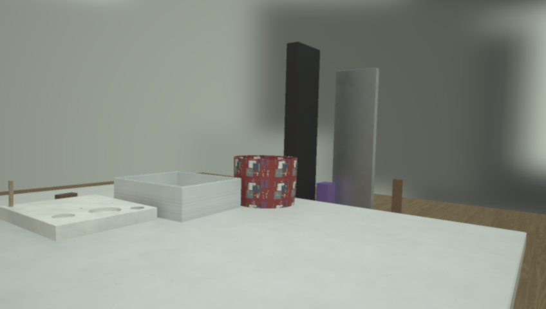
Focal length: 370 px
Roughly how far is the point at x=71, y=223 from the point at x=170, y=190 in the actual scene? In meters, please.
0.177
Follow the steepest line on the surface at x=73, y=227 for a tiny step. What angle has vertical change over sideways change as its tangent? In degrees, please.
90
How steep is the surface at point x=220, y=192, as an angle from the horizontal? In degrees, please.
90
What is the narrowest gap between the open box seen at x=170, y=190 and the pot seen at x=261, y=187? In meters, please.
0.008
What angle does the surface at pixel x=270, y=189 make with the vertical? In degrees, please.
3
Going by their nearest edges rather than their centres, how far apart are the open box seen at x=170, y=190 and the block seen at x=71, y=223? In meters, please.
0.005
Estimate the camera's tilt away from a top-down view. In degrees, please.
87
